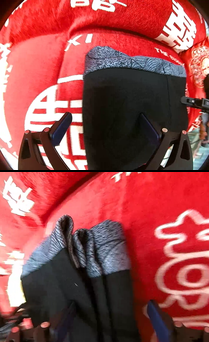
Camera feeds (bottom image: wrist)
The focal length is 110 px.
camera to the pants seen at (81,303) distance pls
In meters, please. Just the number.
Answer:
0.102
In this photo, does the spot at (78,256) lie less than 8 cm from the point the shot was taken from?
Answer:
no
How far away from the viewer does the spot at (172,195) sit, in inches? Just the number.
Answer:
5.1
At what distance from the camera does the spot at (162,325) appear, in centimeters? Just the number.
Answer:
6.4
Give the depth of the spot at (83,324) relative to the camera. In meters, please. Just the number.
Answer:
0.100
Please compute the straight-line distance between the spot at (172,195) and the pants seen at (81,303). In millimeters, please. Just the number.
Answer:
188
